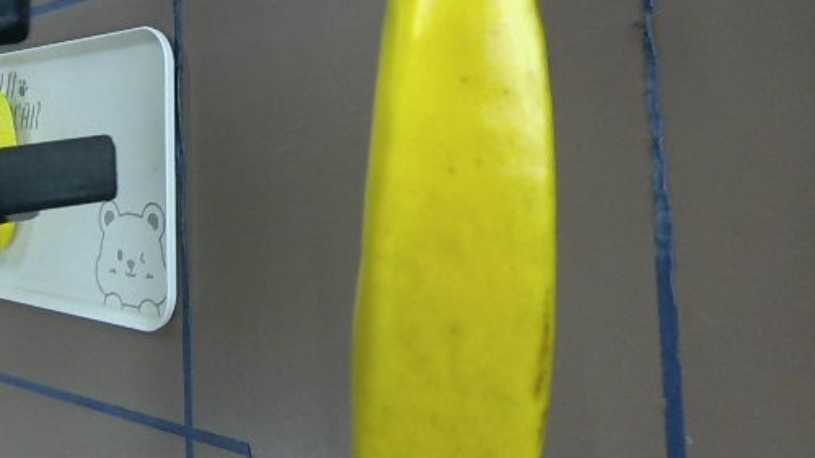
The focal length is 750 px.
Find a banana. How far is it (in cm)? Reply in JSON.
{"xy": [455, 289], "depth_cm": 12.4}
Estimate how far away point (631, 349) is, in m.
0.407
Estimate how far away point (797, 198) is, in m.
0.359
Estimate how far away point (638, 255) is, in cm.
40.6
